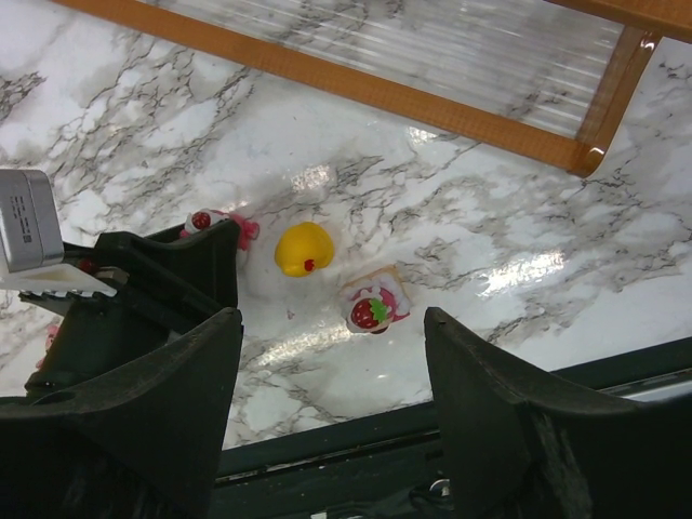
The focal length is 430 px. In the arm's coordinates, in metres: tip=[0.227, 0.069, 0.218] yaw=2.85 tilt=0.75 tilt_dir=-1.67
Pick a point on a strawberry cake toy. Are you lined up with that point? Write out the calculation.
Strawberry cake toy: pixel (375, 302)
Where the gripper would land if lowered straight down: (386, 251)
Offset right in the picture ≈ -0.002 m
Offset up in the picture ≈ -0.028 m
Picture right, in the arm's axes = (cos(yaw), sin(yaw)) = (cos(2.85), sin(2.85)) = (-0.958, 0.287)
Picture up, in the arm's axes = (-sin(yaw), cos(yaw)) = (-0.287, -0.958)
Move = offset right × picture right + offset up × picture up = -0.002 × (-0.958, 0.287) + (-0.028) × (-0.287, -0.958) = (0.010, 0.026) m
Goal = tip + move = (0.227, 0.069) + (0.010, 0.026) = (0.237, 0.095) m
Distance to move = √(0.010² + 0.026²) = 0.028 m
Lined up (within 0.02 m)? 0.028 ≥ 0.02, so no
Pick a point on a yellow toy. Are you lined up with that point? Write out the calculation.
Yellow toy: pixel (306, 245)
Where the gripper would land if lowered straight down: (386, 251)
Offset right in the picture ≈ -0.053 m
Offset up in the picture ≈ 0.009 m
Picture right, in the arm's axes = (cos(yaw), sin(yaw)) = (cos(2.85), sin(2.85)) = (-0.958, 0.287)
Picture up, in the arm's axes = (-sin(yaw), cos(yaw)) = (-0.287, -0.958)
Move = offset right × picture right + offset up × picture up = -0.053 × (-0.958, 0.287) + 0.009 × (-0.287, -0.958) = (0.048, -0.024) m
Goal = tip + move = (0.227, 0.069) + (0.048, -0.024) = (0.275, 0.045) m
Distance to move = √(0.048² + (-0.024)²) = 0.054 m
Lined up (within 0.02 m)? 0.054 ≥ 0.02, so no
